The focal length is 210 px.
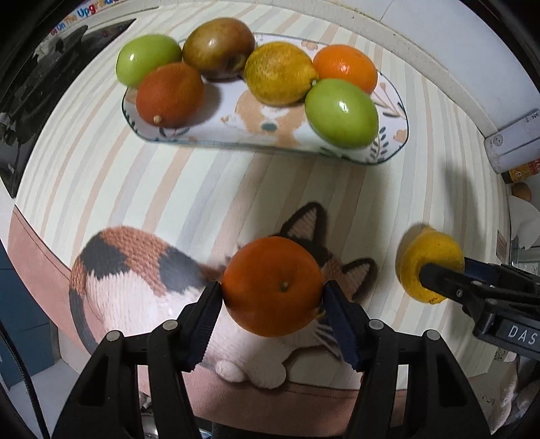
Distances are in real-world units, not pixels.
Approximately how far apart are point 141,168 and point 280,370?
0.702 ft

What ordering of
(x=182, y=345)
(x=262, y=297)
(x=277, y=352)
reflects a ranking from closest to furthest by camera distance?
(x=182, y=345) < (x=262, y=297) < (x=277, y=352)

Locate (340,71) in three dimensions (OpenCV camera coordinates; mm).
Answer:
(58, -133, 130)

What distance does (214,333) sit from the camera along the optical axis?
0.145 m

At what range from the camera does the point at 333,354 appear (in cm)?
15.3

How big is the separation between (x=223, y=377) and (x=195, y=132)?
0.670 ft

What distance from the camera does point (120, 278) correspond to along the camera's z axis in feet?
0.461

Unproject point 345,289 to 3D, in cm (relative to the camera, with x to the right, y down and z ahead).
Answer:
(6.2, 5.0, 16.0)

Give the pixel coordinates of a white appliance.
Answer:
[513,135]

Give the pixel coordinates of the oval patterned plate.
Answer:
(388, 149)

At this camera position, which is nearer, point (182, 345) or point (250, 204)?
point (182, 345)

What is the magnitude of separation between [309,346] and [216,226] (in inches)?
4.91

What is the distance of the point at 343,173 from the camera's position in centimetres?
17.0

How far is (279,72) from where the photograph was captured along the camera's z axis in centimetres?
11.7

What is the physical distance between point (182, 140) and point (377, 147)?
16.1 cm

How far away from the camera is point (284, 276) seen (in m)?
0.107

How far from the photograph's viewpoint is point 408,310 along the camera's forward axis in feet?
0.539

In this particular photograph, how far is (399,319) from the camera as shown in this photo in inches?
6.39

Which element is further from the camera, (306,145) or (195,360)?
(306,145)
